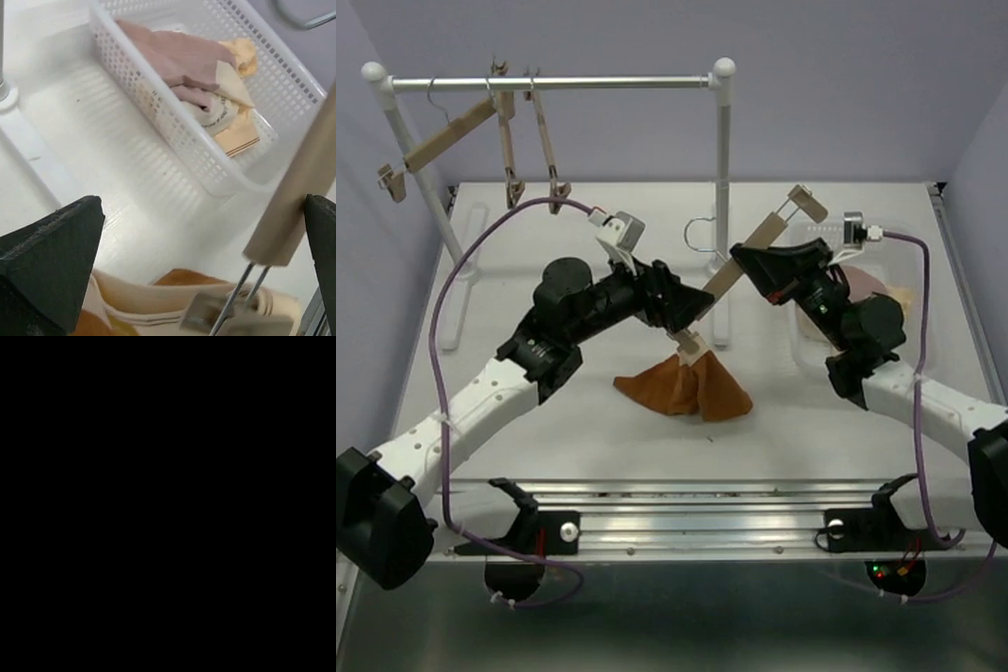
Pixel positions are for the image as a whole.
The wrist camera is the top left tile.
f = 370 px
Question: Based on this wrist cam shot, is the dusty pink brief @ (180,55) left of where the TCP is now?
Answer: Yes.

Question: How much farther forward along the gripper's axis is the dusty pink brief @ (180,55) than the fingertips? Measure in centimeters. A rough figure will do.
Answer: 39

